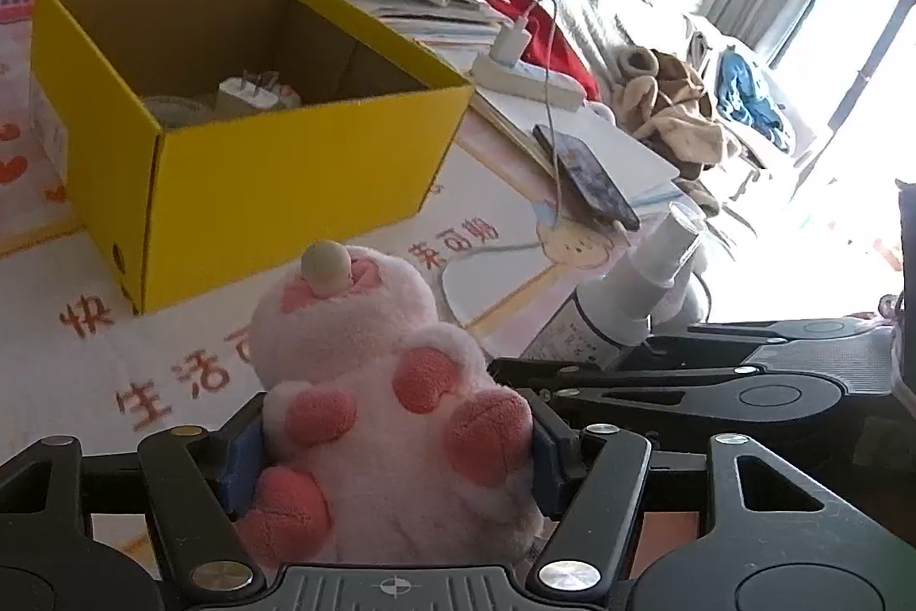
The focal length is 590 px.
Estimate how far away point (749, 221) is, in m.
1.73
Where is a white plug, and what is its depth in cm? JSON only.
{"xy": [251, 91], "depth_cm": 41.8}
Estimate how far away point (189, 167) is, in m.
0.26
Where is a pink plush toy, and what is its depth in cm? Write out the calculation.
Position in the image: (389, 411)
Edge pixels: (262, 406), (524, 402)
Apparent span = √((524 − 262)² + (406 − 402)²) = 262 px
True span ≈ 5.5 cm
Distance from the camera = focal length × true span / apparent span = 590 × 5.5 / 262 = 12.4 cm
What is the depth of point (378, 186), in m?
0.39
